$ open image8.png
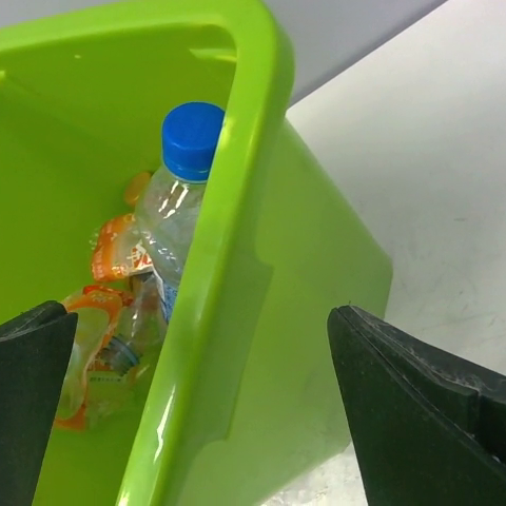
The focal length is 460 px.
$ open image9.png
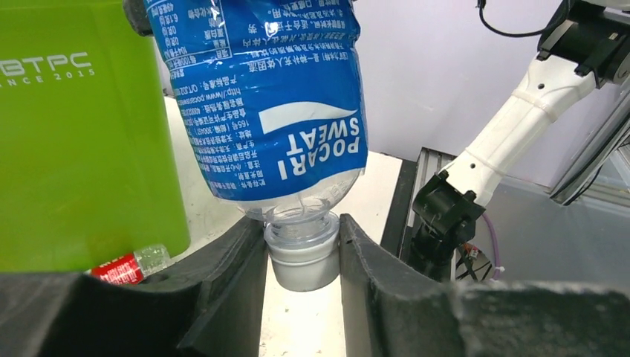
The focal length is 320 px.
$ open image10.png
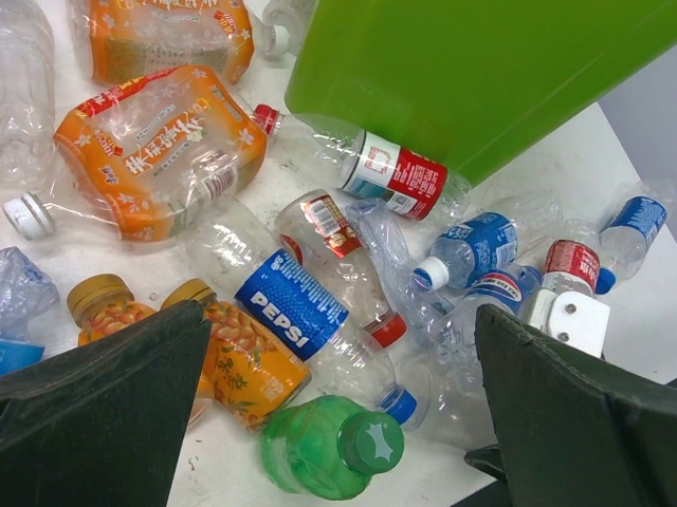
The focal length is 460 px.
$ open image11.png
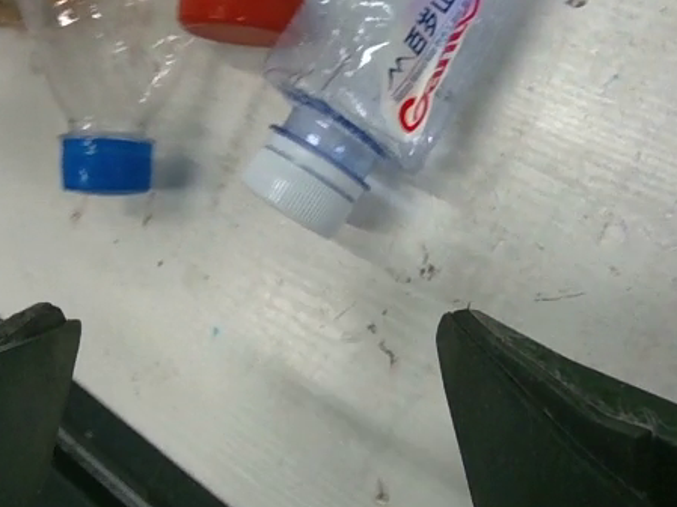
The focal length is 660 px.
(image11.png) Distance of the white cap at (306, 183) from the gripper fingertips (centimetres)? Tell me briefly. 4.8 centimeters from the fingertips.
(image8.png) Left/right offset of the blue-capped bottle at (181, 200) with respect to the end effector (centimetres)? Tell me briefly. 0.9 centimeters to the left, more or less.
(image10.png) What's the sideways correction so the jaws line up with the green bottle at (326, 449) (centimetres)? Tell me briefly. 1.0 centimeters to the left, more or less.
